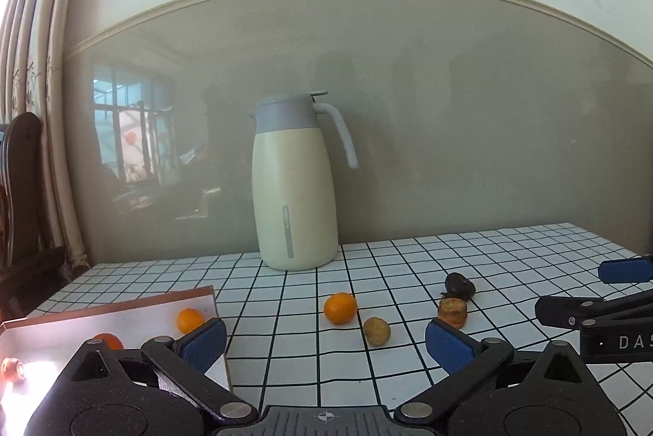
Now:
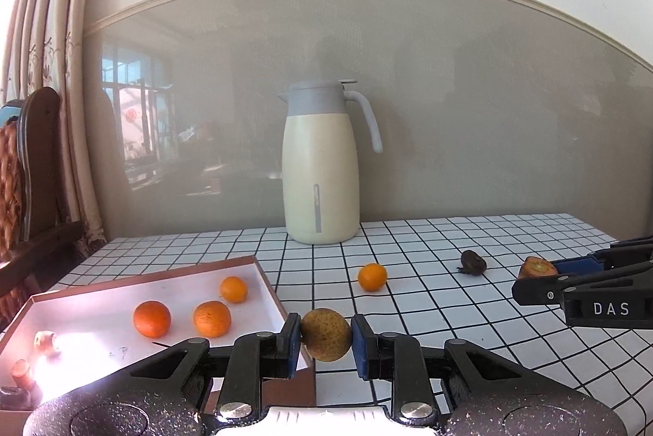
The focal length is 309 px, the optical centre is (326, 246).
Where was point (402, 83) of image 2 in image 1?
[382, 93]
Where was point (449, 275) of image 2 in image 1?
[432, 302]
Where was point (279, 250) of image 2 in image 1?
[250, 278]
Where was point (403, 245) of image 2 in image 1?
[383, 269]
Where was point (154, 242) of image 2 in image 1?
[132, 268]
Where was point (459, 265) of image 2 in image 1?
[444, 290]
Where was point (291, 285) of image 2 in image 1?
[253, 317]
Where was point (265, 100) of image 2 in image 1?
[238, 118]
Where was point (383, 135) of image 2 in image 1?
[363, 149]
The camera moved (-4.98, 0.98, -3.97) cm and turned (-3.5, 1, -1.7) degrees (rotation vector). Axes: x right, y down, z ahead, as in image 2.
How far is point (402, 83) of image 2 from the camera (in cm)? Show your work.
In image 1: (382, 93)
Lens distortion: too large to triangulate
Depth by eye: about 55.8 cm
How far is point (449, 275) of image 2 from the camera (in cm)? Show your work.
In image 1: (432, 302)
Lens distortion: too large to triangulate
Depth by eye: about 40.3 cm
